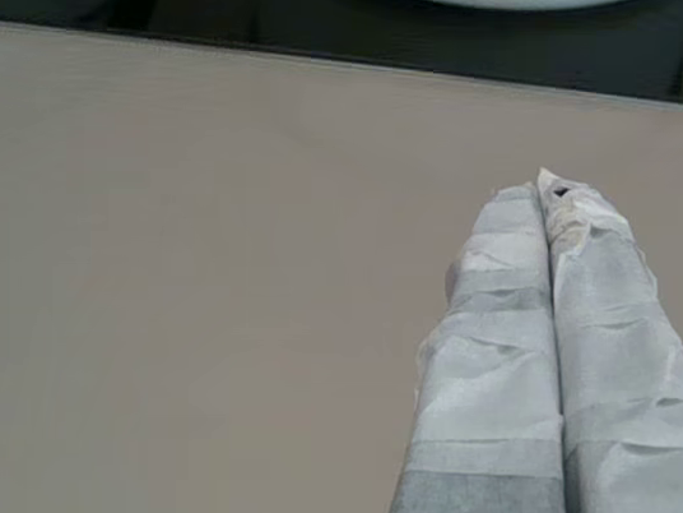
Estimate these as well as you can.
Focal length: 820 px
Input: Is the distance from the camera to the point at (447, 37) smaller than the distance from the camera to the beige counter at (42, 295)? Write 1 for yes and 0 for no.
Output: 0
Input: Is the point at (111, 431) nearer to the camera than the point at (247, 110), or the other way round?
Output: point at (111, 431)
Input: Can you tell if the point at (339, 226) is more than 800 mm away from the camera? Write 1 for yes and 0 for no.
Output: 0
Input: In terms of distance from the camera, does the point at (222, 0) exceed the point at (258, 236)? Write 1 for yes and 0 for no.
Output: 1
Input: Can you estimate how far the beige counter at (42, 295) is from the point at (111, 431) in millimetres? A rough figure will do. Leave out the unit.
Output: 69
